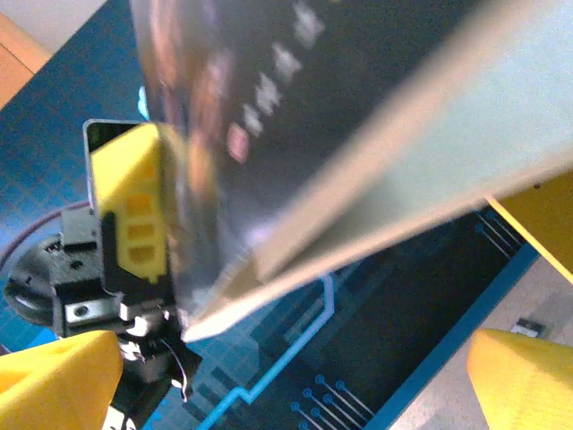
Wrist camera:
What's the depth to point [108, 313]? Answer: Around 16.9 cm.
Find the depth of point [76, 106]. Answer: Depth: 66.8 cm.
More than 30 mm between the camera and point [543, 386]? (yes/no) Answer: yes
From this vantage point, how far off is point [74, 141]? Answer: Around 66.9 cm.
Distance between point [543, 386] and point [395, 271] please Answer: Looks like 66.4 cm.
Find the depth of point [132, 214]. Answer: Approximately 13.8 cm.
